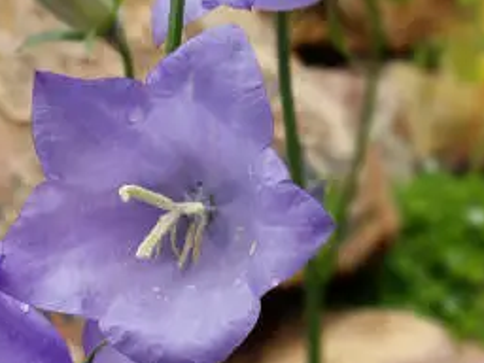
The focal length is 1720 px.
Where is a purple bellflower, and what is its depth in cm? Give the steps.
Position in the image: (163, 208)
Edge pixels: (133, 360), (201, 34)
Size in the image = √((201 - 133)² + (360 - 34)²) = 333 px
Actual size ≈ 4.6 cm
Distance from the camera = focal length · actual size / size in the image = 1720 · 4.6 / 333 = 23.8 cm
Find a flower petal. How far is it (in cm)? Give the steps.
Position in the image: (182, 318)
Edge pixels: (110, 341), (256, 297)
Size in the image = √((256 - 110)² + (341 - 297)²) = 152 px
Actual size ≈ 2.0 cm
Distance from the camera = focal length · actual size / size in the image = 1720 · 2.0 / 152 = 22.6 cm
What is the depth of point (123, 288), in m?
0.240
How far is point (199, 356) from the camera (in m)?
0.227
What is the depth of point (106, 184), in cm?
24.5
